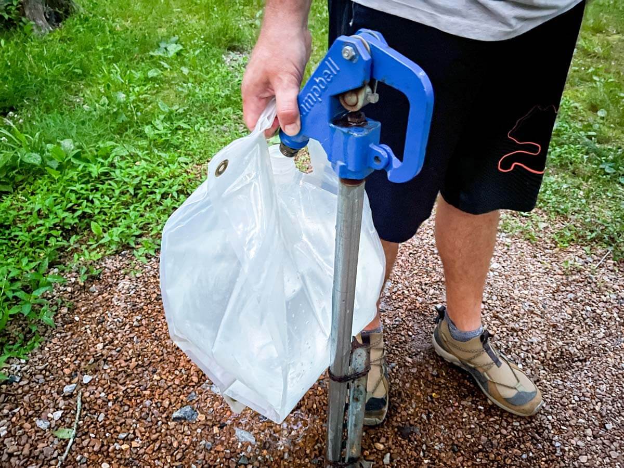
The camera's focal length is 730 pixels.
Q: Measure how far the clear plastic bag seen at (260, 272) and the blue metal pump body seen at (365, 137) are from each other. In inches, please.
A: Approximately 10.5 inches.
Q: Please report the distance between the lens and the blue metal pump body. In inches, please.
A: Roughly 36.5 inches.
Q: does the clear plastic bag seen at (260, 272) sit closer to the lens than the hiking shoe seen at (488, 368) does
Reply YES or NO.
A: YES
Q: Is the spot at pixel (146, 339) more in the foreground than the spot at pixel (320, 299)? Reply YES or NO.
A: NO
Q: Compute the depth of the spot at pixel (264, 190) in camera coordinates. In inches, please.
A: The spot at pixel (264, 190) sits about 42.7 inches away.
